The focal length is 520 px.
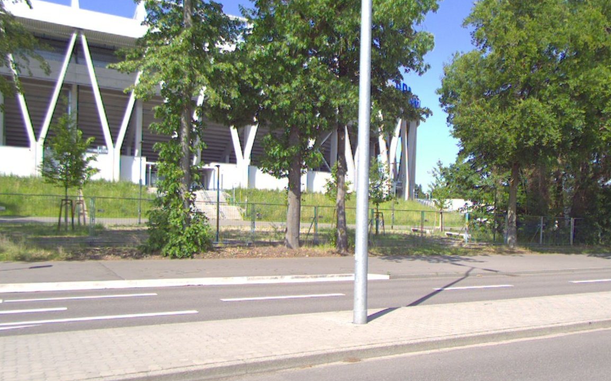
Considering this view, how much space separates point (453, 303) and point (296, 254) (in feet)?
38.1

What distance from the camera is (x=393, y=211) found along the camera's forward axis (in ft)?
227

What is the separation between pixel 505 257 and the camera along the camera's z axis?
2329 cm

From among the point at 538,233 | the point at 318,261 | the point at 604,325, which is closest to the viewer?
the point at 604,325

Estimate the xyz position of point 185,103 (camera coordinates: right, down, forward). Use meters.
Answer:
(-4.31, -2.98, 19.01)

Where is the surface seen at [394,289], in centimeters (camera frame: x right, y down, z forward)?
(219, 235, 1270)

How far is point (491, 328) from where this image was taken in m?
7.19

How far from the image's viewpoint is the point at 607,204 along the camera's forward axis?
38.8 meters

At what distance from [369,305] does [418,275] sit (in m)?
7.23

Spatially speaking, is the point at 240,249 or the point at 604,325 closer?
the point at 604,325

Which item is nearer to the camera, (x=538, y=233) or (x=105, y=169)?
(x=538, y=233)

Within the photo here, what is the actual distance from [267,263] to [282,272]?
1895 mm

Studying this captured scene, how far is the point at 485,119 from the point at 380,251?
8.44 metres

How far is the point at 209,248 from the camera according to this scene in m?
19.9

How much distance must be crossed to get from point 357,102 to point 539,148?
21.2 meters

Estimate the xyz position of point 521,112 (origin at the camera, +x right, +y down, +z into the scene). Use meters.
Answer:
(9.85, -3.40, 23.80)

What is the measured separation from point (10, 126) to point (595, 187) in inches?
2794

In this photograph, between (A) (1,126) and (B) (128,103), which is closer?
(B) (128,103)

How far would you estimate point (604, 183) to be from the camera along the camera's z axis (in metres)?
39.8

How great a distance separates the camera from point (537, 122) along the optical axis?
2384 cm

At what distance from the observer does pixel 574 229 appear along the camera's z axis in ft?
121

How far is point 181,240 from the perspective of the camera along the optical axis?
19.3 m

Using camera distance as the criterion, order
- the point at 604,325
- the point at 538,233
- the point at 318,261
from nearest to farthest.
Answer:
the point at 604,325, the point at 318,261, the point at 538,233
